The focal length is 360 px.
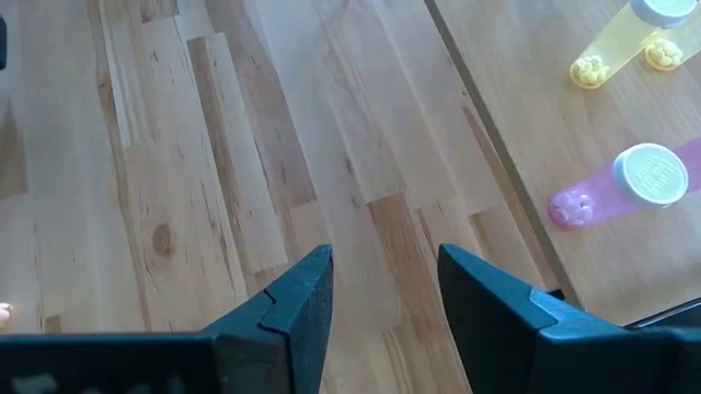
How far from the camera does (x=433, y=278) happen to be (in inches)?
13.19

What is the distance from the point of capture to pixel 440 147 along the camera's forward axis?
0.373 metres

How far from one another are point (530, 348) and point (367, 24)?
42.1 cm

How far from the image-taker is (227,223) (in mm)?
343

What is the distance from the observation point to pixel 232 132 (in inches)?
14.57

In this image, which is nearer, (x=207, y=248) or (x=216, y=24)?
(x=207, y=248)

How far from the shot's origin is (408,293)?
1.084 feet

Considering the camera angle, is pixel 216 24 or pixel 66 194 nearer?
pixel 66 194

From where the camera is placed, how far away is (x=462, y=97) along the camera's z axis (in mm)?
390

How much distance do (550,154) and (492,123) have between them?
0.039 meters

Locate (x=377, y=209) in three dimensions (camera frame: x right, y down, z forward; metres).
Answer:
(0.020, 0.012, 0.352)

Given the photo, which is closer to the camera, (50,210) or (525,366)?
(525,366)

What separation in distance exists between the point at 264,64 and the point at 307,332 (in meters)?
0.382

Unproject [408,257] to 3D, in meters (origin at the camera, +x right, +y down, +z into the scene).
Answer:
(0.048, 0.058, 0.339)

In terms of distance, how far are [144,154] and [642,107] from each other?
424 mm

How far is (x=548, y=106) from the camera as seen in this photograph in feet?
0.724

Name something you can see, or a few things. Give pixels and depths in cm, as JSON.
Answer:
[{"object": "pink bottle", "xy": [646, 174], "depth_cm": 14.0}]

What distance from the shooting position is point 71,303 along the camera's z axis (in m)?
0.318
